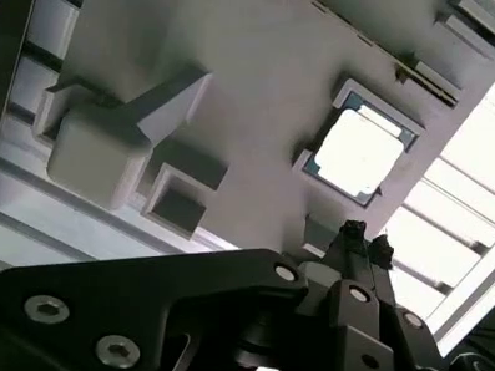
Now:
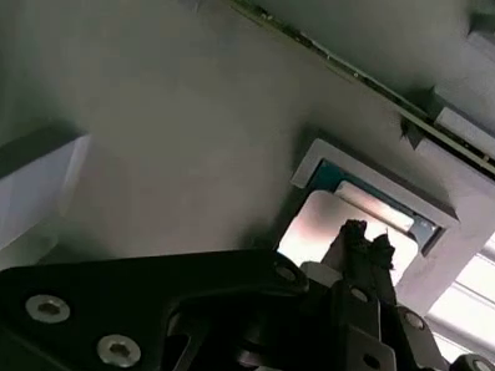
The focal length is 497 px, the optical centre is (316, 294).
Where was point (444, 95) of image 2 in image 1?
[420, 56]
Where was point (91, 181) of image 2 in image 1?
[208, 102]
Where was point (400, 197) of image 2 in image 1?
[394, 115]
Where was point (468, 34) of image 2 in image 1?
[434, 23]
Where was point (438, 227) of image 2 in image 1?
[415, 134]
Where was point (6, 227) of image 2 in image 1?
[176, 118]
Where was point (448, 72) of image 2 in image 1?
[423, 44]
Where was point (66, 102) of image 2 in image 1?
[201, 52]
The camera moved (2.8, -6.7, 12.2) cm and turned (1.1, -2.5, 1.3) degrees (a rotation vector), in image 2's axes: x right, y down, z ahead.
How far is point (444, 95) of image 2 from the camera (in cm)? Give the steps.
Match in image 1: (420, 56)
Lens distortion: small
Corrected for the turn = (420, 56) rotated by (-1.1, 2.5, -1.3) degrees = (436, 63)
Parallax in y = 63 − 95 = -32 px
Pixels from centre = 63 − 294 = -231 px
Depth = (focal length × move down − pixels from centre × move ahead) / parallax = (497 × (-6.7) − (-231) × 12.2) / (-32) = (-3329.9 − (-2818.2)) / (-32) = -511.7 / (-32) = 16.0 cm
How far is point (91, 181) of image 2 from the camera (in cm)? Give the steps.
Match in image 1: (208, 102)
Lens distortion: small
Corrected for the turn = (208, 102) rotated by (-1.1, 2.5, -1.3) degrees = (227, 117)
Parallax in x = 227 − 91 = 136 px
Pixels from centre = 227 − 316 = -89 px
Depth = (focal length × move right − pixels from centre × move ahead) / parallax = (497 × 2.8 − (-89) × 12.2) / 136 = (1391.6 − (-1085.8)) / 136 = 2477.4 / 136 = 18.2 cm
